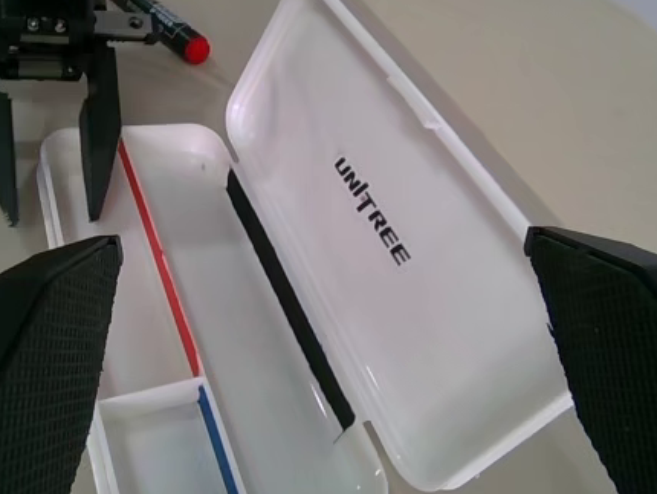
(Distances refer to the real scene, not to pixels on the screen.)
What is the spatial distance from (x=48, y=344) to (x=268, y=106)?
21.4 centimetres

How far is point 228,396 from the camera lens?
8.41 inches

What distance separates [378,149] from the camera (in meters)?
0.217

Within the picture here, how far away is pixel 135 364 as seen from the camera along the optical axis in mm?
210

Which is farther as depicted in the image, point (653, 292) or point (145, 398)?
point (145, 398)

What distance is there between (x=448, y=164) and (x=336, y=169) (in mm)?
58

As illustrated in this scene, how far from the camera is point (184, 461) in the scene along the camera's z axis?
194mm

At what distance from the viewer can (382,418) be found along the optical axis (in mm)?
211

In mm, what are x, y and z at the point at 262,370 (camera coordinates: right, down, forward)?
(-25, 45, 225)

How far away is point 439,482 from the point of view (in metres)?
0.189

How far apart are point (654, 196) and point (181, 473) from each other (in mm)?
370

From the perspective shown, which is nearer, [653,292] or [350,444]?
[653,292]

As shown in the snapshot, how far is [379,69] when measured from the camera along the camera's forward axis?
21.3cm

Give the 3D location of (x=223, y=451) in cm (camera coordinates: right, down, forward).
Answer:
(-3.3, 6.5, 19.3)

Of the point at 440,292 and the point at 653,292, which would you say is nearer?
the point at 653,292

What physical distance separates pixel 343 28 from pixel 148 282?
12.5 centimetres

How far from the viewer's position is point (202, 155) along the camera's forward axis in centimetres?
29.0

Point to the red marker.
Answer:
(162, 26)
